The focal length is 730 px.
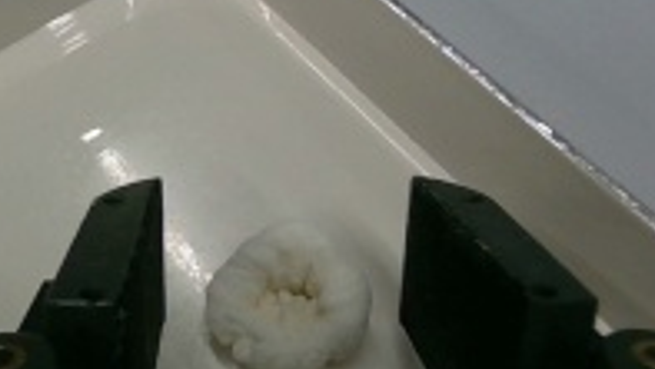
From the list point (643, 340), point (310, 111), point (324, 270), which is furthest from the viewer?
point (310, 111)

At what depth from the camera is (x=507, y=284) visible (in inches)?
2.91

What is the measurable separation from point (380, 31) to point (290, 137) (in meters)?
0.025

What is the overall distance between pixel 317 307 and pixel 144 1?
8.1cm

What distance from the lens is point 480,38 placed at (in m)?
0.151

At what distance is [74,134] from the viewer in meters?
0.133

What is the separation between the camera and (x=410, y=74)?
12.9cm

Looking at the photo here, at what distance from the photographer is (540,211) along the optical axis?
0.120 m

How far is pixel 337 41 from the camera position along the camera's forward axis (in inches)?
5.48

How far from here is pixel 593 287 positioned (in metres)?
0.117

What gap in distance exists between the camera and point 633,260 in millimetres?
111

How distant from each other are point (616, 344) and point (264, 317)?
5.2 centimetres

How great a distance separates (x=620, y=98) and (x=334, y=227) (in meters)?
0.062

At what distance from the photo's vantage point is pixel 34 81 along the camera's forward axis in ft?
0.458

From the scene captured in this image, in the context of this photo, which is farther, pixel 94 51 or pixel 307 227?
pixel 94 51

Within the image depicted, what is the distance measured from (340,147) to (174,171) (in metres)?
0.031

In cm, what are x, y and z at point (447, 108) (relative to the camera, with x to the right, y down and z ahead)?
(2.0, -1.3, 12.7)

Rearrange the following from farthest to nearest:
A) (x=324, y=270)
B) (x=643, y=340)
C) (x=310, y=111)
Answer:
(x=310, y=111) > (x=324, y=270) > (x=643, y=340)

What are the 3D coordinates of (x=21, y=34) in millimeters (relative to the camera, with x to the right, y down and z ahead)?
(-64, -31, 144)

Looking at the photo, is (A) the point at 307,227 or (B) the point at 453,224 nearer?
(B) the point at 453,224

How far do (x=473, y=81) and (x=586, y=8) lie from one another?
4.9cm

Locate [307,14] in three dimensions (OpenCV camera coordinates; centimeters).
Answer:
(-0.4, -3.3, 14.3)

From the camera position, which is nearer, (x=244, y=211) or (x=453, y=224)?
(x=453, y=224)
